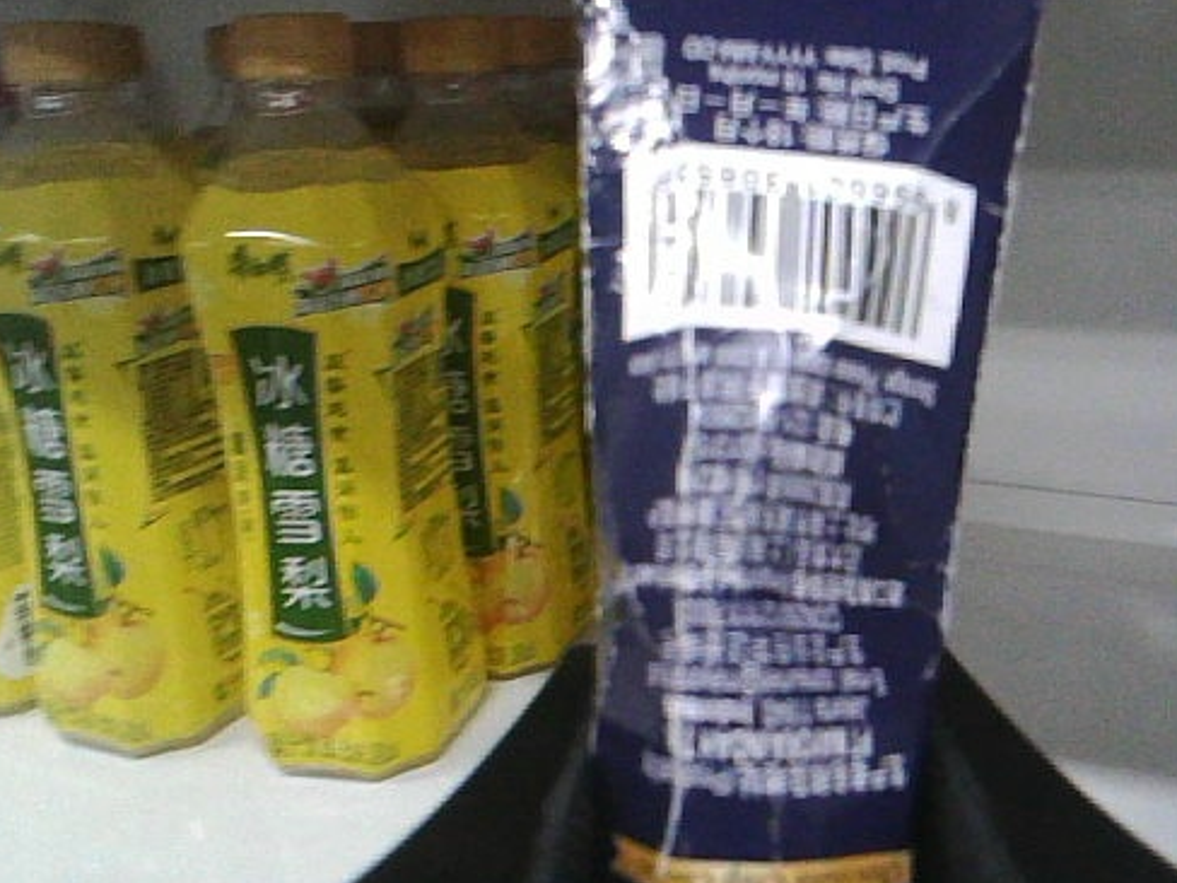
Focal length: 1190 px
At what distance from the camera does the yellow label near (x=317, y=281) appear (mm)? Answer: Around 310 mm.
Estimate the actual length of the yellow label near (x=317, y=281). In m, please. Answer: Roughly 0.171 m at its longest.
